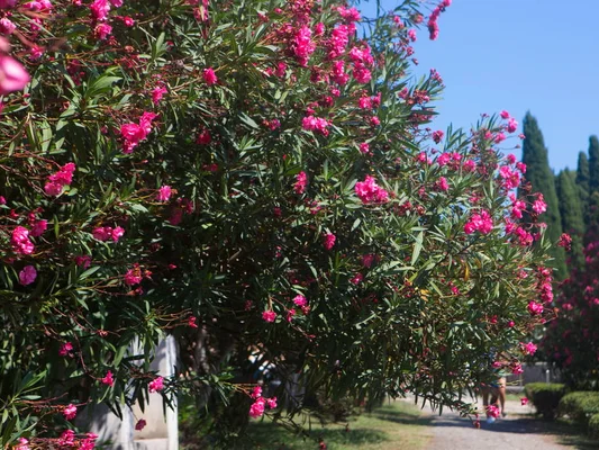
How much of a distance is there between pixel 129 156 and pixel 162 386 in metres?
1.49

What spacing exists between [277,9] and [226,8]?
39 centimetres

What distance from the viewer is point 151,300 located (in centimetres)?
525

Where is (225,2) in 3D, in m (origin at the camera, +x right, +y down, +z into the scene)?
(-0.53, -1.58, 5.60)

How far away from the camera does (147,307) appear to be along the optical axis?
16.1 feet

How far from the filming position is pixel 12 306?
14.3 feet

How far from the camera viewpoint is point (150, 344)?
4.90 meters

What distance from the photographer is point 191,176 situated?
5120mm

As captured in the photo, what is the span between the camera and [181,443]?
11958mm

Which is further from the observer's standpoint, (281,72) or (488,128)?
(488,128)

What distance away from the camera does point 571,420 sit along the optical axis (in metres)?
18.3

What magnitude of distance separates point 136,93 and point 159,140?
46 centimetres

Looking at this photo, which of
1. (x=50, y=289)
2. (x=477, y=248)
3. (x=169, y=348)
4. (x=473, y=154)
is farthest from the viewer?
(x=169, y=348)

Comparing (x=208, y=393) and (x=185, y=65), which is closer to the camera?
(x=185, y=65)

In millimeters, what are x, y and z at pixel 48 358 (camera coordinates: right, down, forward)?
(-1559, 829, 4937)

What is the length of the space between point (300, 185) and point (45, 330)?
69.9 inches

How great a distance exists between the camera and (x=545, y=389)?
70.0 ft

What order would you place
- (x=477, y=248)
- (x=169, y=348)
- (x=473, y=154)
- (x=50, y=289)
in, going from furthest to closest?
1. (x=169, y=348)
2. (x=473, y=154)
3. (x=477, y=248)
4. (x=50, y=289)

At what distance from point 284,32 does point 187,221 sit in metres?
1.45

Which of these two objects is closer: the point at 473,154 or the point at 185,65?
the point at 185,65

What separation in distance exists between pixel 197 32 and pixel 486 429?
14474 mm

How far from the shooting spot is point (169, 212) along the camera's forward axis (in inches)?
205

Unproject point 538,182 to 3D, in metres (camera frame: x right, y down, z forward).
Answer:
(12.72, -2.24, 41.67)
